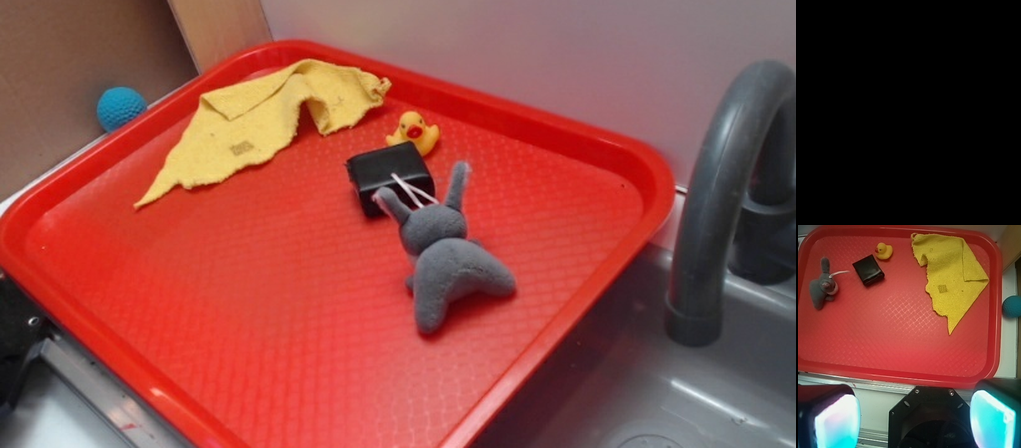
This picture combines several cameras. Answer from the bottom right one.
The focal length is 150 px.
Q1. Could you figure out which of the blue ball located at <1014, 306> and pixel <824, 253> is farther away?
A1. pixel <824, 253>

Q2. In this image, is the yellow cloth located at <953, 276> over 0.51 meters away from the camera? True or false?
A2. false

